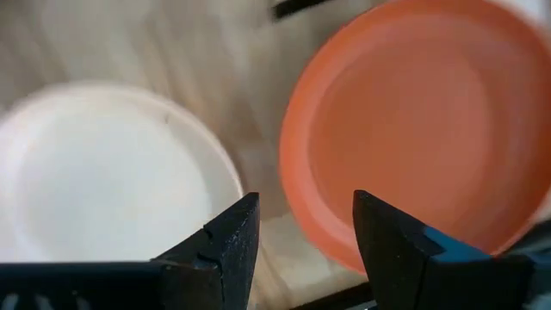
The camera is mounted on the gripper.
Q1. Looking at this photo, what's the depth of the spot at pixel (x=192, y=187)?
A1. 0.217 m

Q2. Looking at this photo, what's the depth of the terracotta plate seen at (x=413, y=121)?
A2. 0.206 m

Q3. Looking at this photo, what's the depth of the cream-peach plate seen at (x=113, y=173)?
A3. 0.212 m

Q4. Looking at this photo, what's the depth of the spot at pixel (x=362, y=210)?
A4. 0.093 m

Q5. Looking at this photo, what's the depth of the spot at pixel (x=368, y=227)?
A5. 0.089 m

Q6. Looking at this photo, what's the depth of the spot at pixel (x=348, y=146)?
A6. 0.208 m

